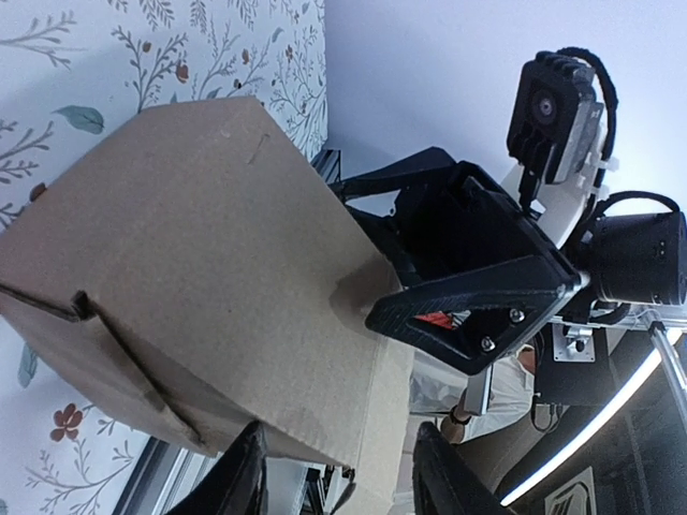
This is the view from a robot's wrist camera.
Should the floral cloth at <89, 63> go left or right if it is to be horizontally centred in this photo?
right
is the robot's hand on the left or right of the box at <189, 276> in this shot?
right
In screen terms, is the floral cloth at <89, 63> up or down from the box at <189, 276>?
up
